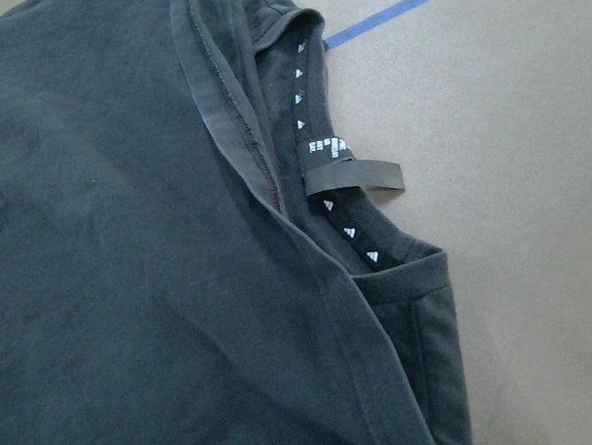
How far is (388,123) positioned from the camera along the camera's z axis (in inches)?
10.22

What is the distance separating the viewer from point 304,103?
277 mm

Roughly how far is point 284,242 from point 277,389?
0.073 meters

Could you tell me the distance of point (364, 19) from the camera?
0.296 metres

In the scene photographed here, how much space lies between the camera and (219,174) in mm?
271

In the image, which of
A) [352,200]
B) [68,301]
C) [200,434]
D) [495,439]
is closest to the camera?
[495,439]

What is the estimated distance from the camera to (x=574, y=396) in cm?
18.2

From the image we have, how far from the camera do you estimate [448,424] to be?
18.8cm

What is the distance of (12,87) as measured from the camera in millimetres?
374

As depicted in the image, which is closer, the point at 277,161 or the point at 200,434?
the point at 200,434

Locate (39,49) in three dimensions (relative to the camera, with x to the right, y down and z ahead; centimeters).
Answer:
(-22.0, -14.8, 38.5)

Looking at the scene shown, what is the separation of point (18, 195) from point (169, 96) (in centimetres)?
12.4

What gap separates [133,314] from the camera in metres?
0.249

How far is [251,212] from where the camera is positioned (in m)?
0.254

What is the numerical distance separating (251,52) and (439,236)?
0.571 feet

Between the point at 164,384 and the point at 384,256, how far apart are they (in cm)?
12.8

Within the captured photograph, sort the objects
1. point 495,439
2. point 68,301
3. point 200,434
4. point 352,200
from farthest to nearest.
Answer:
point 68,301 > point 352,200 > point 200,434 > point 495,439

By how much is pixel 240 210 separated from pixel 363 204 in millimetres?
70

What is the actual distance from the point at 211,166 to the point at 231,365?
4.66 inches

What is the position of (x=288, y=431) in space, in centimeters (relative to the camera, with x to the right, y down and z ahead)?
(-0.4, 9.5, 20.4)

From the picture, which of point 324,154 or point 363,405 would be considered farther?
point 324,154

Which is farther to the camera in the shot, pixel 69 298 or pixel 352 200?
pixel 69 298

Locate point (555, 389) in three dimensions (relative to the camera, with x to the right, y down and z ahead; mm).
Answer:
(108, 69, 185)
